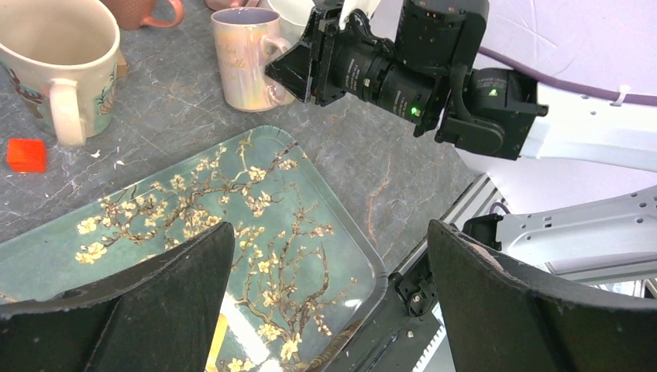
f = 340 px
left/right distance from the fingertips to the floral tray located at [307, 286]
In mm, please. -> To be in line with the floral tray located at [307, 286], the fingertips should slide 33 mm left.
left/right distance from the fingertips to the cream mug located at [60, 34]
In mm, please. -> To be in line with the cream mug located at [60, 34], the fingertips should slide 264 mm left.
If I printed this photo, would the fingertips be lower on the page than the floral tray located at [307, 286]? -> No.
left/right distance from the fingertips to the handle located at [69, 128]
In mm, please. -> To be in line with the handle located at [69, 128], the fingertips should slide 215 mm left.
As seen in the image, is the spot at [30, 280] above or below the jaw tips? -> The spot at [30, 280] appears below the jaw tips in the image.
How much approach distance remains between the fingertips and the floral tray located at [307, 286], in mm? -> Projected onto the approach axis, the distance from the fingertips to the floral tray located at [307, 286] comes to 100 mm.
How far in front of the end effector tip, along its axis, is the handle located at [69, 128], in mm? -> Measured along the approach axis, the fingertips are short of the handle located at [69, 128] by 132 mm.
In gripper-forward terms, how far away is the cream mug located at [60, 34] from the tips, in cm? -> For the fingertips to be even with the cream mug located at [60, 34], the arm must advance 24.4 cm.
